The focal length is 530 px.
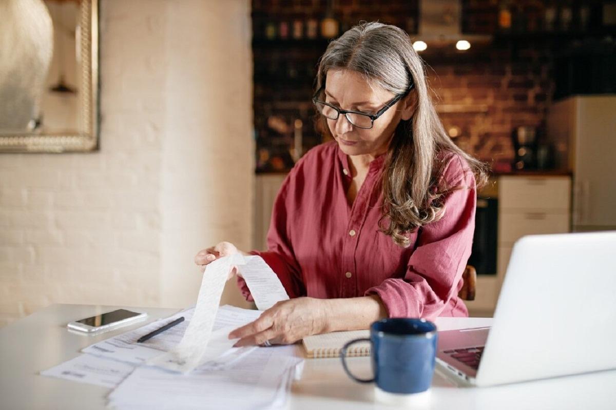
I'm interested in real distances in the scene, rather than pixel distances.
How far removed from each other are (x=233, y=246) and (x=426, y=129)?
0.57 metres

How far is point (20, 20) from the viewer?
242 cm

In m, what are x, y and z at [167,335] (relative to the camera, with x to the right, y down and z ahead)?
(-0.27, 0.25, 1.01)

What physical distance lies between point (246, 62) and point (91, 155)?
1524 millimetres

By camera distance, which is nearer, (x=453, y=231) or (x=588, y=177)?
(x=453, y=231)

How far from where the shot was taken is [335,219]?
1.47 meters

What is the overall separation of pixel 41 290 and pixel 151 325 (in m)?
1.71

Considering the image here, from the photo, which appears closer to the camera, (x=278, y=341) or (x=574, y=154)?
(x=278, y=341)

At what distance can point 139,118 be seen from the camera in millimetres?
2436

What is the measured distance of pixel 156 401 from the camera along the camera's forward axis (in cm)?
71

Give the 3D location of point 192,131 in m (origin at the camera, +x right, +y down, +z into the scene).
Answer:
(-0.58, -0.37, 2.71)

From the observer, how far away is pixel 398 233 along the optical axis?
1.26 m

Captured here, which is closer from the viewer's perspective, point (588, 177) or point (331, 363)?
point (331, 363)

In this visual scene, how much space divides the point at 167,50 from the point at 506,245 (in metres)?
2.60

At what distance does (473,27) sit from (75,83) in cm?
314

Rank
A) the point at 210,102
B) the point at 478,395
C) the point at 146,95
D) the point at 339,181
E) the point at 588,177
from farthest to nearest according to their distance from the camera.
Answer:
the point at 588,177 → the point at 210,102 → the point at 146,95 → the point at 339,181 → the point at 478,395

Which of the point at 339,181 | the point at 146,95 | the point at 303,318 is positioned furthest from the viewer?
the point at 146,95

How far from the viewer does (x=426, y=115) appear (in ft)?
4.44

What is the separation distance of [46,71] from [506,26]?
10.8 feet

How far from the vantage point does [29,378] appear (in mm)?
811

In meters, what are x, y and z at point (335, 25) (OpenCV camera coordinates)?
(0.21, -1.38, 4.13)

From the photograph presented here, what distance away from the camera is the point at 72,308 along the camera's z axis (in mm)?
1252

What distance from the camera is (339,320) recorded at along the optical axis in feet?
3.24
